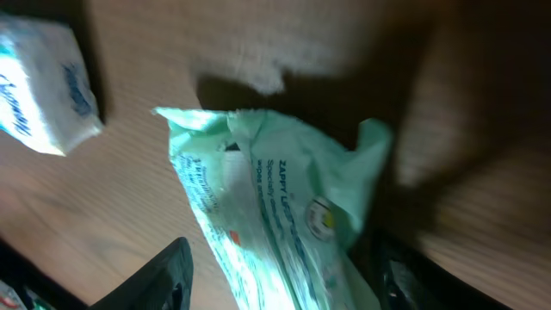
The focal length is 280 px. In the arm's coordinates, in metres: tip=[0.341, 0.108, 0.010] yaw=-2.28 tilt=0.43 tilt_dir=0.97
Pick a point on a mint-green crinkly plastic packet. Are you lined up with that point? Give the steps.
Mint-green crinkly plastic packet: at (278, 185)
Where the gripper would land: (272, 256)
Offset right in the picture ≈ 0.003 m
Offset up in the picture ≈ 0.032 m
Picture right, in the arm's axes = (cos(yaw), sin(yaw)) = (cos(-2.28), sin(-2.28)) = (-0.651, -0.759)
Picture up, in the arm's axes = (-sin(yaw), cos(yaw)) = (0.759, -0.651)
Move = offset right · picture right + offset up · picture up = 0.003 · (-0.651, -0.759) + 0.032 · (0.759, -0.651) = (0.022, -0.023) m
New position = tip + move = (0.341, 0.108) + (0.022, -0.023) = (0.363, 0.085) m
Distance to move = √(0.022² + (-0.023)²) = 0.032 m
Lined up (within 0.02 m)? 0.032 ≥ 0.02, so no
